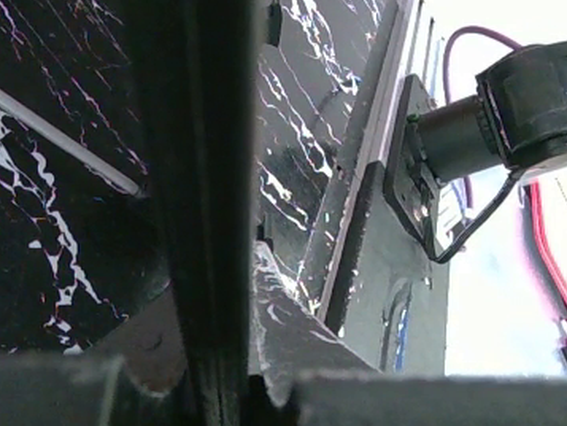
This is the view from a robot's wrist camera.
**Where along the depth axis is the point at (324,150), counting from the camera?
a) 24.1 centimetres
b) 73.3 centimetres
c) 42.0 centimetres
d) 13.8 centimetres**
c

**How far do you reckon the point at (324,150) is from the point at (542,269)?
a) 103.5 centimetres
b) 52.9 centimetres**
b

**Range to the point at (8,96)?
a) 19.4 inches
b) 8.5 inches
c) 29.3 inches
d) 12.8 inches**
b

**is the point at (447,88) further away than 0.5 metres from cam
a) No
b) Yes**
b

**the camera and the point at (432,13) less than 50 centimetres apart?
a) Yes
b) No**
b

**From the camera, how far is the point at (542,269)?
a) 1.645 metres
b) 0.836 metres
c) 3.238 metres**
b

